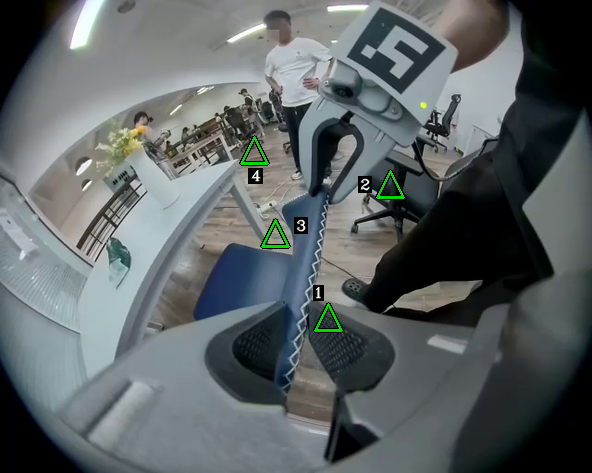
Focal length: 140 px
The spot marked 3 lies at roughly 125.1 centimetres from the camera.
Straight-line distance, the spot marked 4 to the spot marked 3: 278.7 centimetres.
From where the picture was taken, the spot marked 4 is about 299.3 centimetres away.
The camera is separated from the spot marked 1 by 6.3 centimetres.
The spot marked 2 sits 62.9 centimetres from the camera.
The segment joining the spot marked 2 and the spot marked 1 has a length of 80.9 centimetres.
